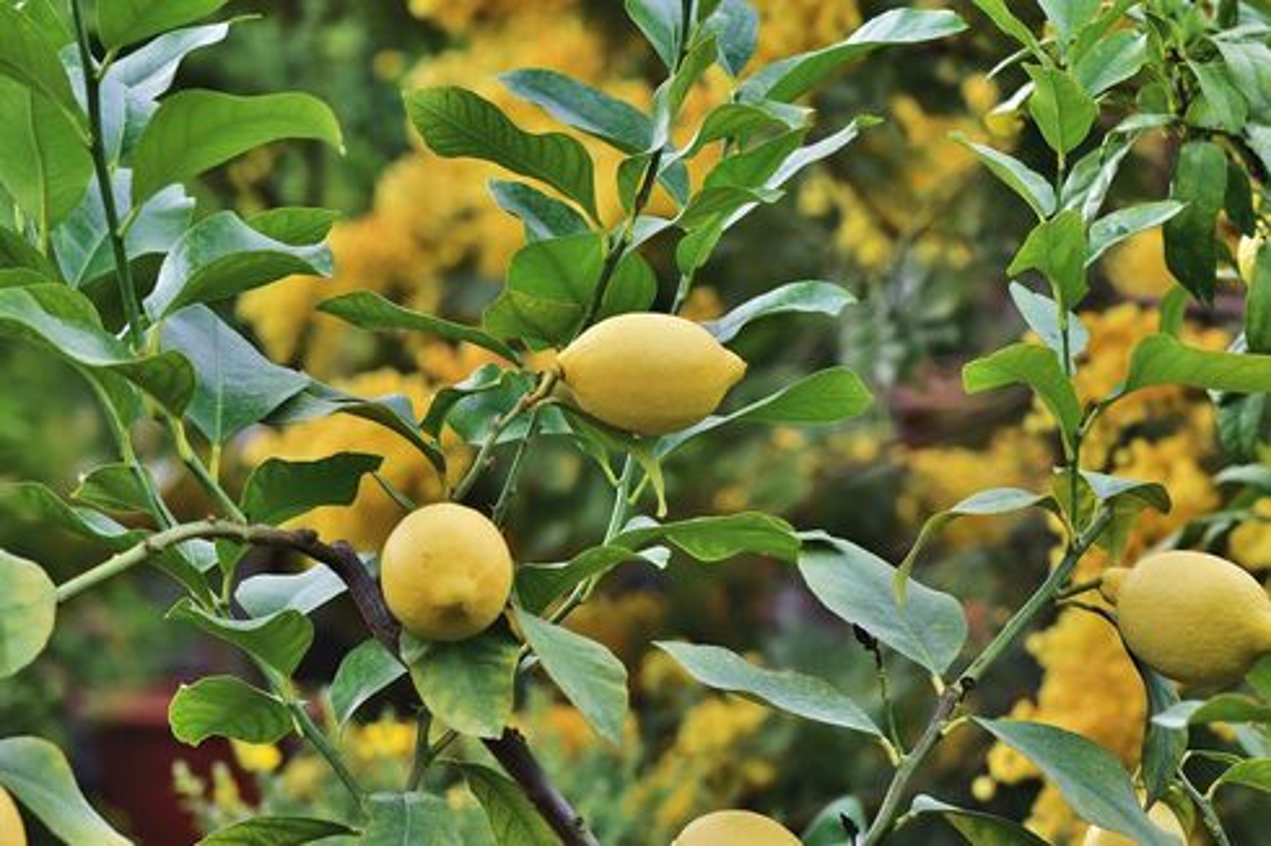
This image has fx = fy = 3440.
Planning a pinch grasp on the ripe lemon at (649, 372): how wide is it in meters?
The width across the ripe lemon at (649, 372) works out to 0.05m.
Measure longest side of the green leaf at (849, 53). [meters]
A ruler laid along the green leaf at (849, 53) would read about 0.11m.
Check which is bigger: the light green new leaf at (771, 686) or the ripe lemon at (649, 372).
Comparing the real dimensions of the light green new leaf at (771, 686) and the ripe lemon at (649, 372), the bigger is the light green new leaf.
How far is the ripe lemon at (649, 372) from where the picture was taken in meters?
Along the camera's viewing axis, the ripe lemon at (649, 372) is 1.47m out.
